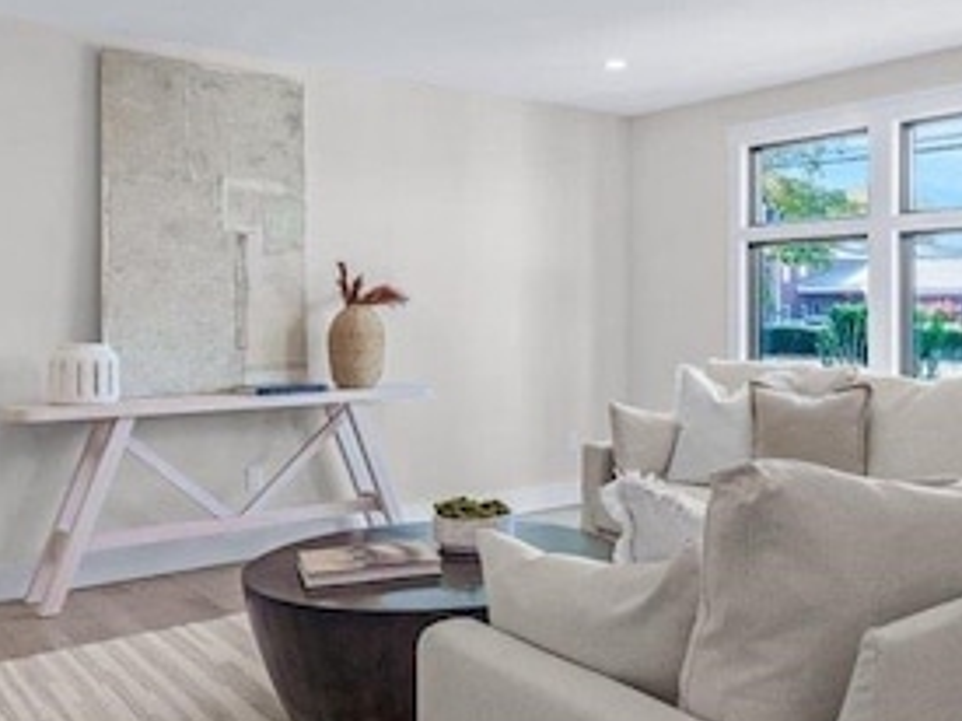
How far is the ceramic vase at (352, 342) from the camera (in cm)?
480.9
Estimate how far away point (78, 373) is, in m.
4.01
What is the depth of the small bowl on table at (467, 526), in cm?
309.6
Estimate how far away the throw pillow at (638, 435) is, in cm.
435.2
